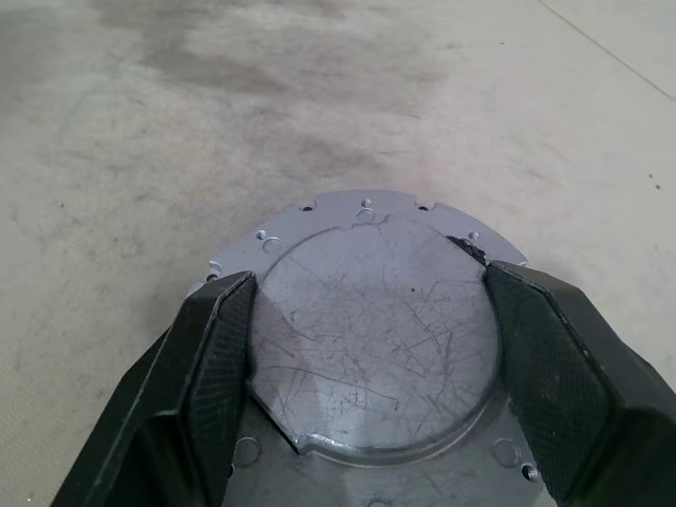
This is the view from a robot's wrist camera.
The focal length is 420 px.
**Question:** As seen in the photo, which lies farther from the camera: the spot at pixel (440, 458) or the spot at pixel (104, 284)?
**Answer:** the spot at pixel (104, 284)

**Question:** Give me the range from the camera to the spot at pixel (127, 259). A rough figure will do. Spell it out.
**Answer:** one hundred forty-two millimetres

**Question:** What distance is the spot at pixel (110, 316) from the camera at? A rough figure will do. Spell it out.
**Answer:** one hundred twenty-nine millimetres

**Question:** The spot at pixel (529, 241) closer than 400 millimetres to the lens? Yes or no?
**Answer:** yes

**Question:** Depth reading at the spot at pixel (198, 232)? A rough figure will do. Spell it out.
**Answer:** one hundred fifty-one millimetres

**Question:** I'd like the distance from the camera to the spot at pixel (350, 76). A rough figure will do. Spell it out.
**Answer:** two hundred ten millimetres

